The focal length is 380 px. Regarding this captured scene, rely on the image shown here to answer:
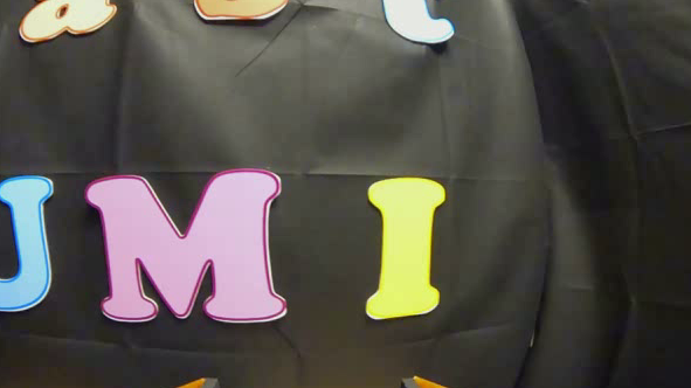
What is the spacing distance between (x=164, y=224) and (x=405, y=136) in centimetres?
50.1

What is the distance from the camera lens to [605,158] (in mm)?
701

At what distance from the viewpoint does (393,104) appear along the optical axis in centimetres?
74.1

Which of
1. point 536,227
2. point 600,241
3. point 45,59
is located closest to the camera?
point 45,59

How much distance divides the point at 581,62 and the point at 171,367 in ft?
3.95

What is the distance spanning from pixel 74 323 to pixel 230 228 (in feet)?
1.28

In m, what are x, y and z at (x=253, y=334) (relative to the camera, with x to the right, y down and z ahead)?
(-0.169, 0.301, 0.642)

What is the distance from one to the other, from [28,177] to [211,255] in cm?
40.4

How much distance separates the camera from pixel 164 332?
593 millimetres

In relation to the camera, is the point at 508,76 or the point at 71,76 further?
the point at 508,76

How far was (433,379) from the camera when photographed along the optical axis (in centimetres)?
76.1

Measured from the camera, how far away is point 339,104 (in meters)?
0.71

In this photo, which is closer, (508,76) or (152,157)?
(152,157)

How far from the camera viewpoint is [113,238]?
568 millimetres

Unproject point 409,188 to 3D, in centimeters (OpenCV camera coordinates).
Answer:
(12.9, -1.3, 73.9)

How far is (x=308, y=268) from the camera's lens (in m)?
0.67

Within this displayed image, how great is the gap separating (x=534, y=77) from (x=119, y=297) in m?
1.13

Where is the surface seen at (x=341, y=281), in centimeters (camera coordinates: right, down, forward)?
(-0.4, 18.7, 69.3)

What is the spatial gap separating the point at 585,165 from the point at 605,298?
345 millimetres

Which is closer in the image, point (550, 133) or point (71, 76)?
point (71, 76)

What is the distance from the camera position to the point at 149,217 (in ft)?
1.93

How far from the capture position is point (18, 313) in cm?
49.5

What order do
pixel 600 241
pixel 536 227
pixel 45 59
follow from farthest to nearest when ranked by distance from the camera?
pixel 536 227 → pixel 600 241 → pixel 45 59
